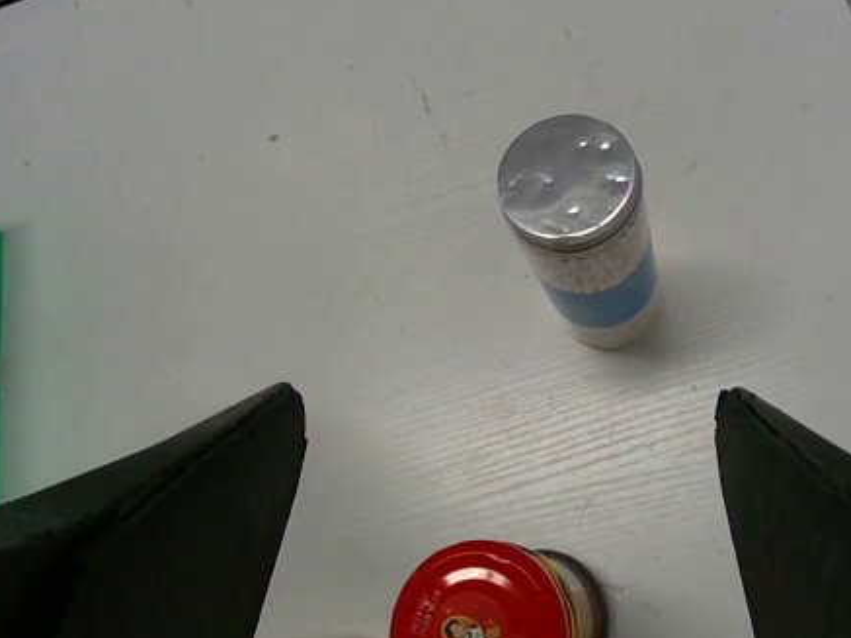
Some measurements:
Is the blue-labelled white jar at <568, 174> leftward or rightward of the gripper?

Right

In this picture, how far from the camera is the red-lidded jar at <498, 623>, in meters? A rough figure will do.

0.27 m

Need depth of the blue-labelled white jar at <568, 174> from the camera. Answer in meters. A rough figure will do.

0.30 m

